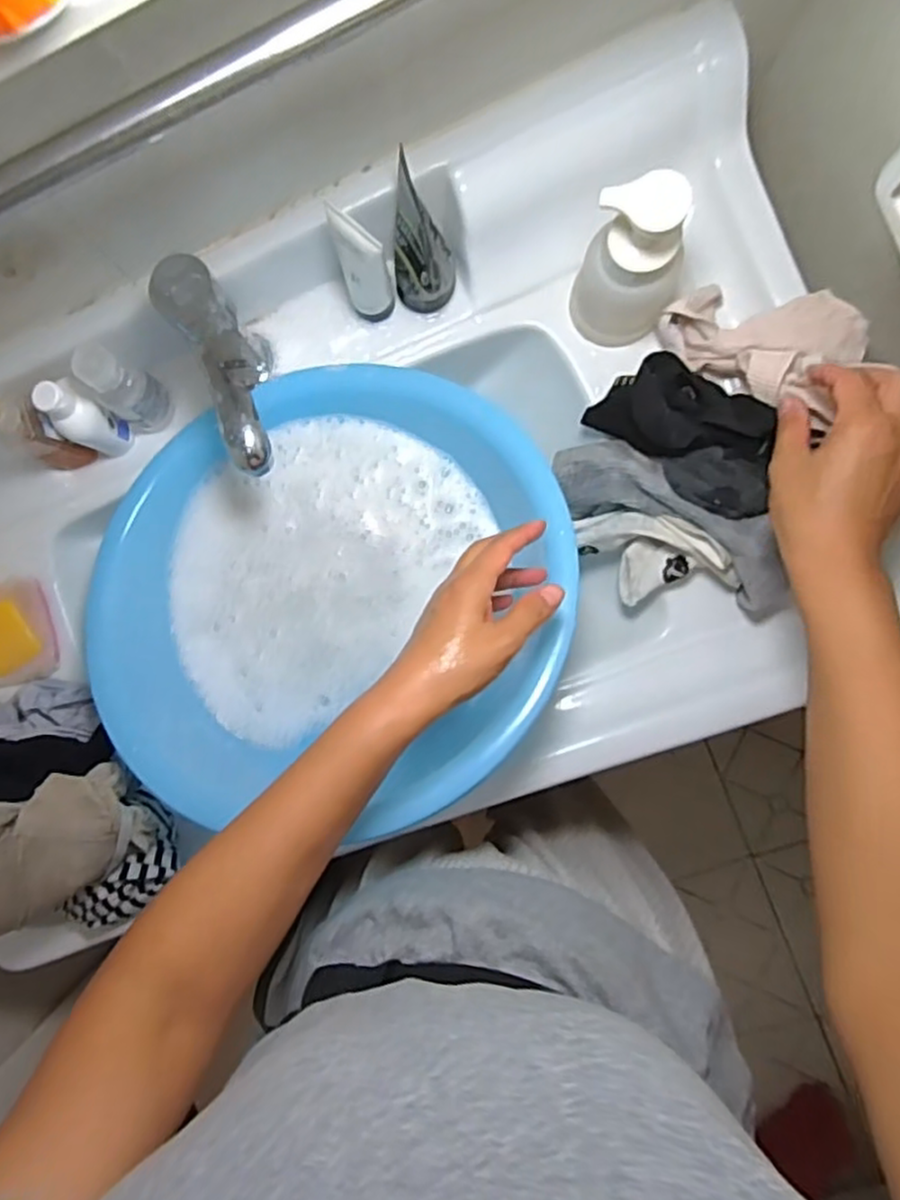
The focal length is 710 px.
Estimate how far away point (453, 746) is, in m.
0.477
